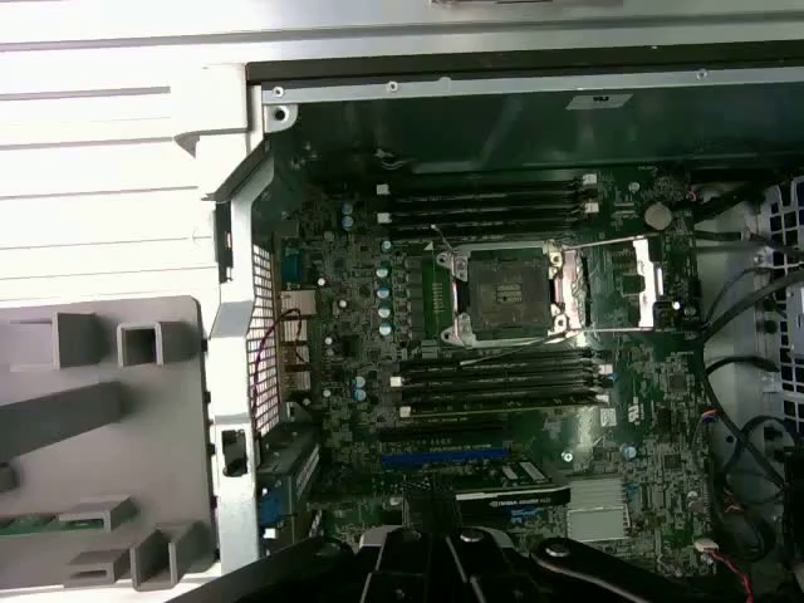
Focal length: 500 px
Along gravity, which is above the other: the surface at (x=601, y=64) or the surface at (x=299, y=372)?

surface at (x=601, y=64)

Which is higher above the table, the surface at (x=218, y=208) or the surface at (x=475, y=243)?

surface at (x=218, y=208)

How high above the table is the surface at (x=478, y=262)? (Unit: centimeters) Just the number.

2.1

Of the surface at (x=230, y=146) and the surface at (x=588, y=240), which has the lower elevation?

surface at (x=588, y=240)

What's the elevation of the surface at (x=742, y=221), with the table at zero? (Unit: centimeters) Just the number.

0.0

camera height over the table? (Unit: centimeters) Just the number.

38.0

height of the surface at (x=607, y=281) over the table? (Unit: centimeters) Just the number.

1.6

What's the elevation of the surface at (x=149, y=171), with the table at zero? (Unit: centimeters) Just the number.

0.0

